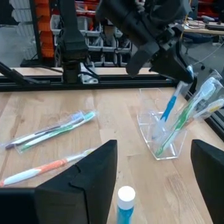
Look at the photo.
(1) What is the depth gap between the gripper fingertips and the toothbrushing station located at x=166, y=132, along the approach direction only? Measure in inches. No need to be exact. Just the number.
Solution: 11
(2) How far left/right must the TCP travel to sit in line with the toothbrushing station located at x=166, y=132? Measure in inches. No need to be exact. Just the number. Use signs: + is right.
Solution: 2
